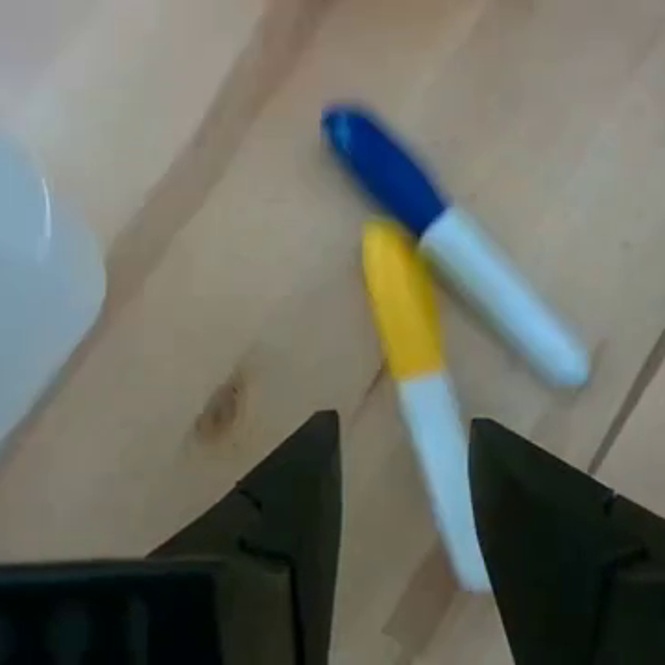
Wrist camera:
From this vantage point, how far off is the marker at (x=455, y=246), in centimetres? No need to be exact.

14

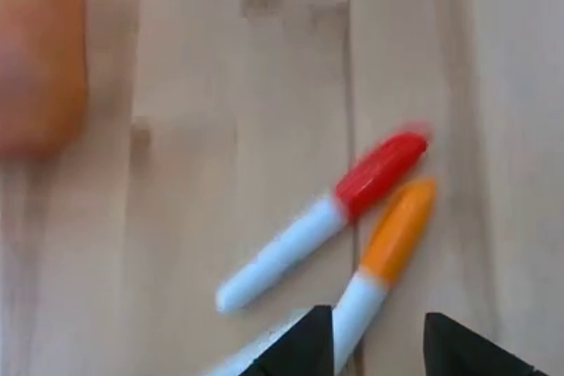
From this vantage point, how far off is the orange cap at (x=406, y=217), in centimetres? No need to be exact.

14

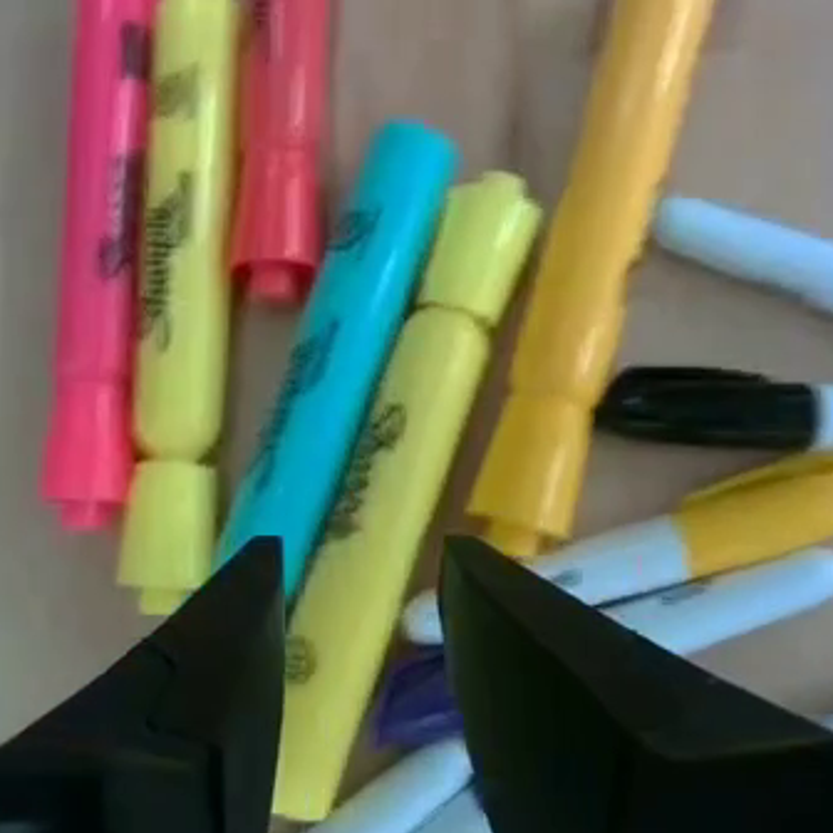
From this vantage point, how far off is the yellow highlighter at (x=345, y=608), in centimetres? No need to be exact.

14

